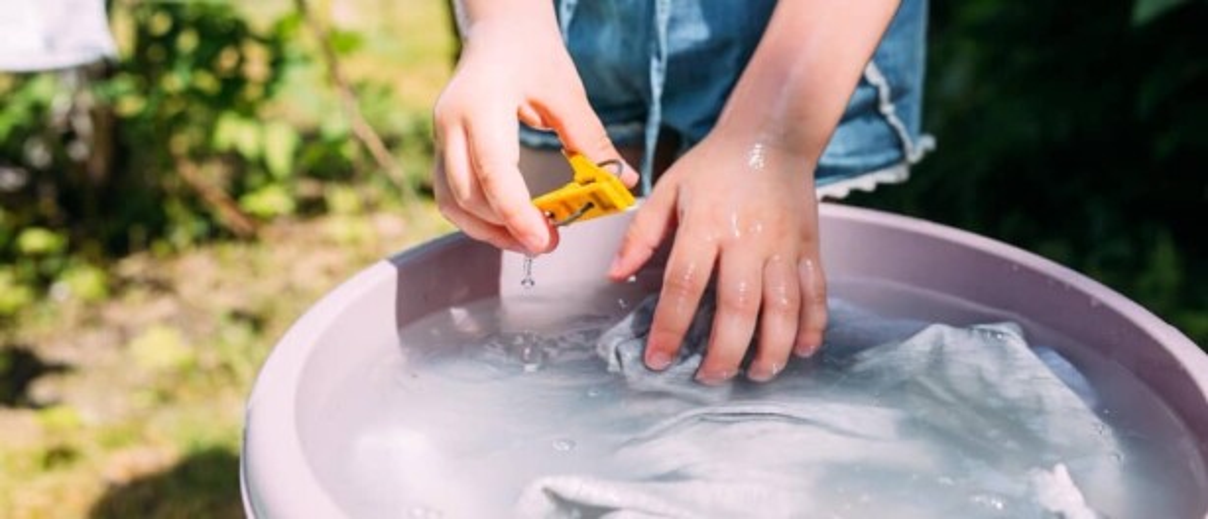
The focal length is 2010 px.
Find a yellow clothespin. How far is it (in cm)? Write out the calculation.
Pixel: (585, 193)
Edges: (538, 207), (622, 183)
Size in pixels = √((622 − 538)² + (207 − 183)²) = 87 px
Real size ≈ 5.2 cm
Depth = focal length × real size ÷ size in pixels = 2010 × 5.2 ÷ 87 = 120.1 cm
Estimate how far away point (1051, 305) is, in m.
1.259
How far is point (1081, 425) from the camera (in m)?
1.190
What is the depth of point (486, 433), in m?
1.190
